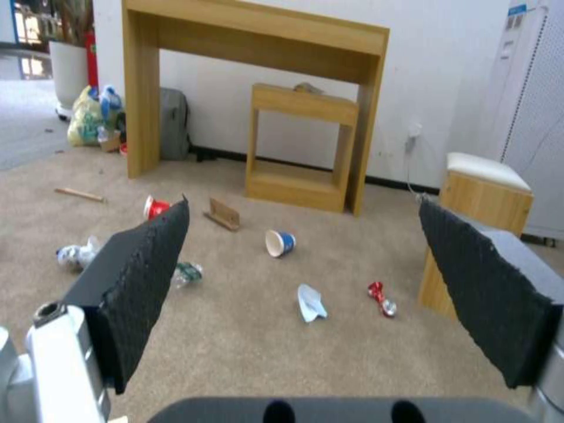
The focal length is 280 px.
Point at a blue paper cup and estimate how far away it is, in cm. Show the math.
Position in the image: (281, 242)
Endpoints: (265, 243), (295, 243)
Apparent span = 295 - 265 = 30 px
Physical span ~ 12.5 cm
Distance from the camera = focal length * physical span / apparent span = 280 * 12.5 / 30 = 116.7 cm
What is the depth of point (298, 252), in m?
1.233
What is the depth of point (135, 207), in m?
1.346
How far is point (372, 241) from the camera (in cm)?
142.1
